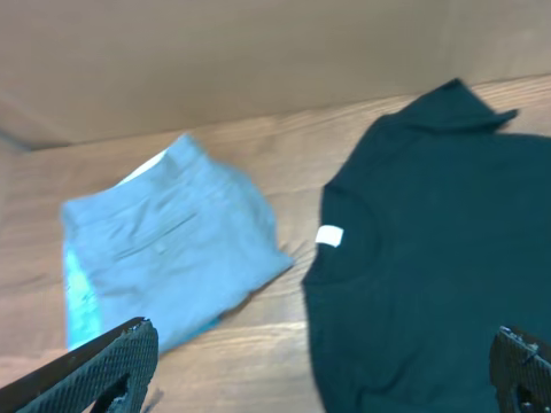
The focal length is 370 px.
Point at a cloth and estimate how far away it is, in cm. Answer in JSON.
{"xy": [170, 235], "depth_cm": 52.3}
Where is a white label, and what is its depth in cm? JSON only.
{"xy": [328, 236], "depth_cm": 59.0}
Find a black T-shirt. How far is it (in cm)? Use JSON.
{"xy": [514, 230], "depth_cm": 57.1}
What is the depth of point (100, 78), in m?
0.555
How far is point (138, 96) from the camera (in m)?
0.602
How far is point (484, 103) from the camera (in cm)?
66.7
